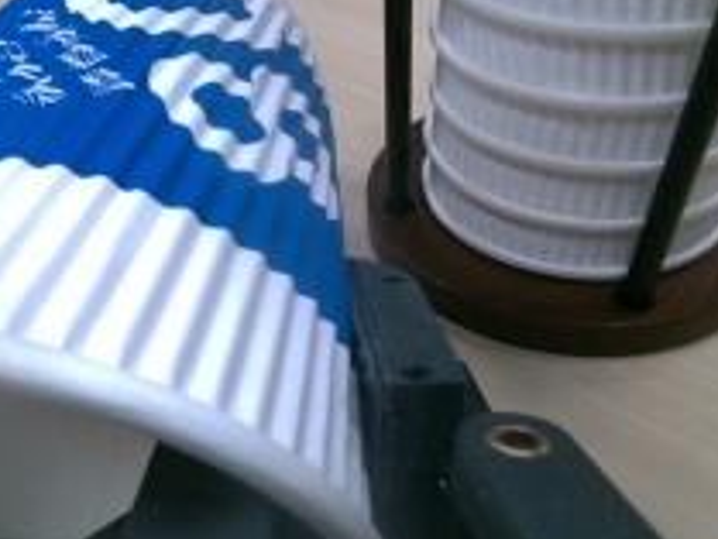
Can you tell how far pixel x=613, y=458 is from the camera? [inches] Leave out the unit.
6.5

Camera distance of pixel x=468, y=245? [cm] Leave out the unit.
19.8

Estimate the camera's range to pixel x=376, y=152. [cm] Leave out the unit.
25.2

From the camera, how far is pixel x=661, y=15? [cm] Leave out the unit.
14.4

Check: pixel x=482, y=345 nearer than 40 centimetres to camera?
yep

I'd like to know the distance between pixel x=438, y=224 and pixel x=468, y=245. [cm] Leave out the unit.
1.2

